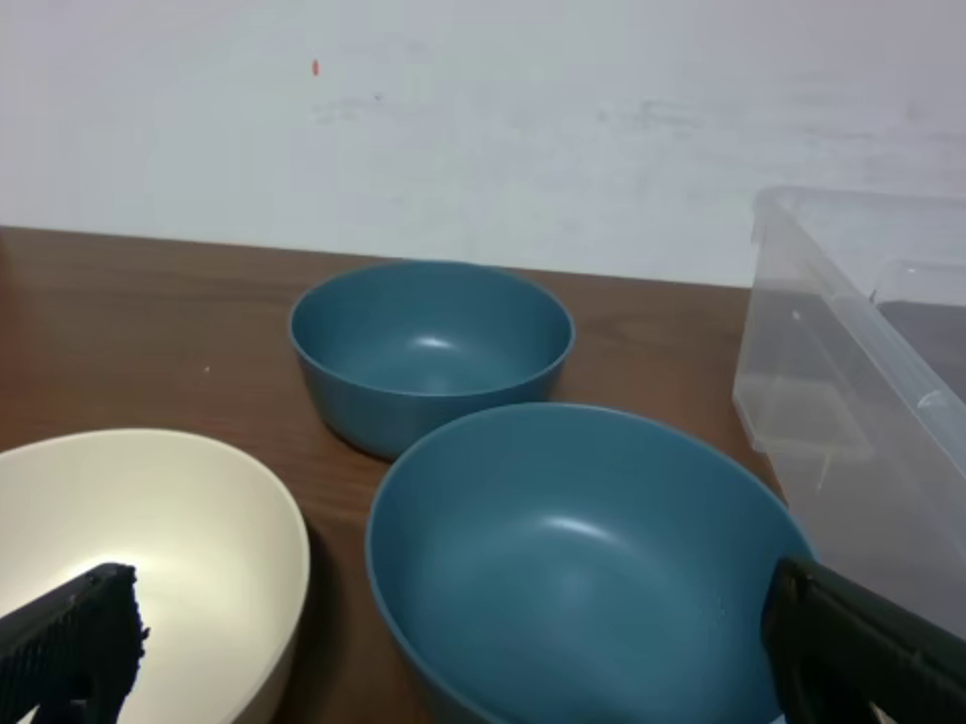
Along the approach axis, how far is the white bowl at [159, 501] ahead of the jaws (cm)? 16.4
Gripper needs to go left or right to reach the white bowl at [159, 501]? left
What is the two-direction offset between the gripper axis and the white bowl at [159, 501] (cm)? left 12.5, then down 11.2
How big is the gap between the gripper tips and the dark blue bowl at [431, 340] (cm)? 37.6
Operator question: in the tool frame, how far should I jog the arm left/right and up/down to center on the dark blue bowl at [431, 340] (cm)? left 0.5, then down 11.9
